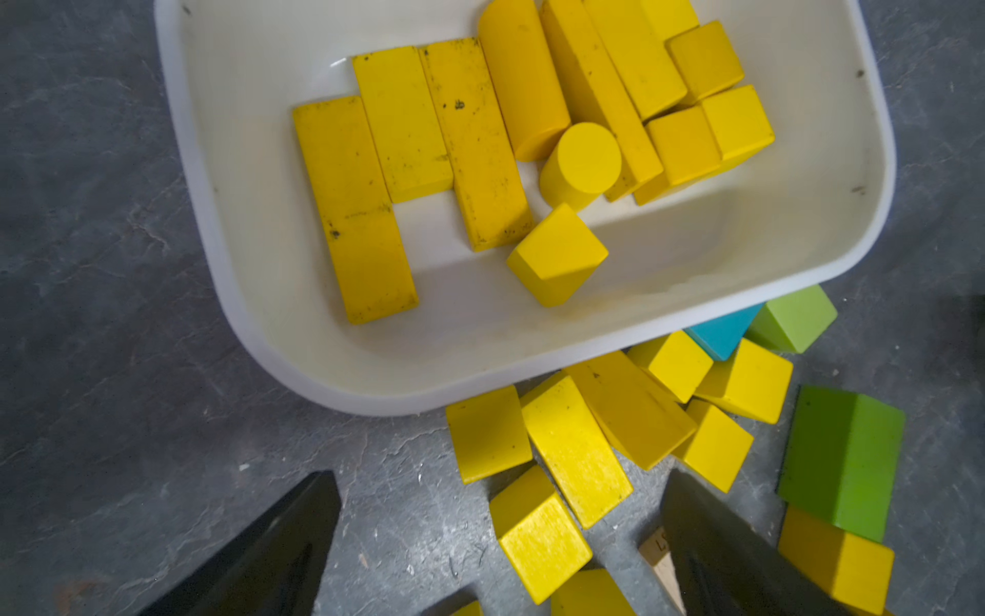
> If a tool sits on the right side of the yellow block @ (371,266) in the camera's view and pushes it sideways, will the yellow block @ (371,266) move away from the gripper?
Yes.
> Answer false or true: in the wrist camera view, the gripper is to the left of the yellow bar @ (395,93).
False.
